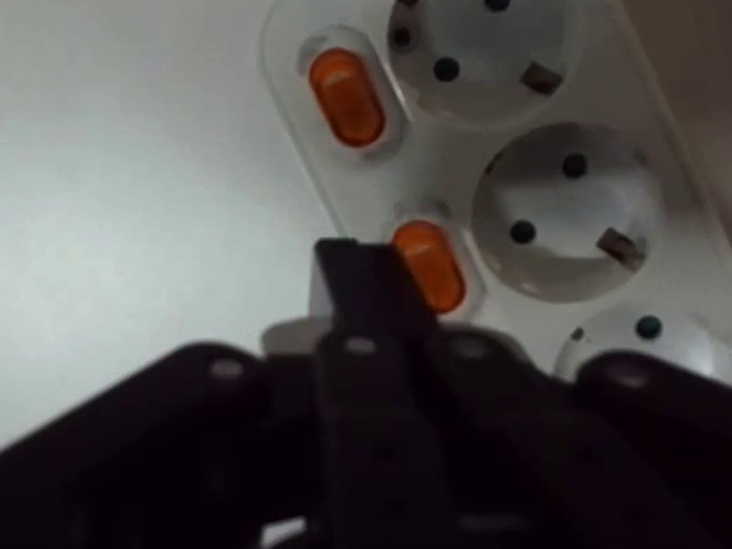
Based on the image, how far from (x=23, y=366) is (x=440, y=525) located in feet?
0.677

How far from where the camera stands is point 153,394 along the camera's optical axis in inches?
4.47

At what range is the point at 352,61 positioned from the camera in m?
0.207

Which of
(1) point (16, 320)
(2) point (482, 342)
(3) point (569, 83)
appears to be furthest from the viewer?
(1) point (16, 320)

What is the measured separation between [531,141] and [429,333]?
3.61 inches

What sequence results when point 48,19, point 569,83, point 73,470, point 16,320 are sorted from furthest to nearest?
point 16,320
point 48,19
point 569,83
point 73,470

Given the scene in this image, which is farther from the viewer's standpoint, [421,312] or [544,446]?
[421,312]

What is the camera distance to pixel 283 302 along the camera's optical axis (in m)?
0.267

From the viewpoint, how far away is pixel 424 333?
14.0 cm

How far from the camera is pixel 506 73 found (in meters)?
0.223

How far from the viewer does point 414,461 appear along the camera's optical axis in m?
0.101

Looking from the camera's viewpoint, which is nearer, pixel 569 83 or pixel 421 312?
pixel 421 312

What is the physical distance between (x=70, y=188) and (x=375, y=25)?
0.100 meters

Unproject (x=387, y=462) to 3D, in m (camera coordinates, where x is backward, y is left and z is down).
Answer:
(-0.099, -0.002, 0.019)

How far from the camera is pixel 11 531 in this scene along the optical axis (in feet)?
0.292

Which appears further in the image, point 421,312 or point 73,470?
point 421,312

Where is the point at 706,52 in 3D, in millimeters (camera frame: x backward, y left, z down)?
(-252, -82, -55)

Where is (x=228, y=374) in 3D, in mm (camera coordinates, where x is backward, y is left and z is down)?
(-119, 17, 12)

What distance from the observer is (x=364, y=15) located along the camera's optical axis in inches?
8.07

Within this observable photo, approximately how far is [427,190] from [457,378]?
96 millimetres

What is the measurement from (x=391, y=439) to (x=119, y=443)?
2.9 cm

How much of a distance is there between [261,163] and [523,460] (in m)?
0.163

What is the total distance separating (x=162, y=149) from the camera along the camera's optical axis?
0.252 m
